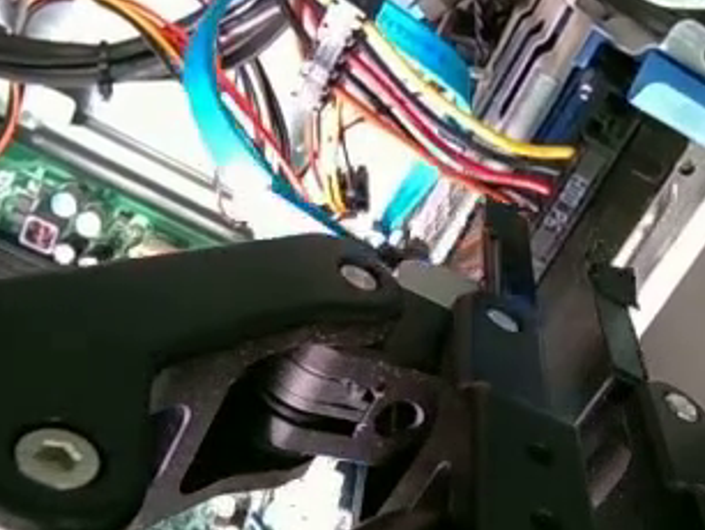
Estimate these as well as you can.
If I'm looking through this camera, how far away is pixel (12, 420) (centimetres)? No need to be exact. It's 7 centimetres away.
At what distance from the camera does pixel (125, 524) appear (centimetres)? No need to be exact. 7 centimetres or so.
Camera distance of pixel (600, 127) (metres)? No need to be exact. Around 0.16 metres.
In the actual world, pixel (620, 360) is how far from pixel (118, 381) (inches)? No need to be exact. ~3 inches
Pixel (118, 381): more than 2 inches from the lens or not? yes
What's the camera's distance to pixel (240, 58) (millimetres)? Close to 261 millimetres.
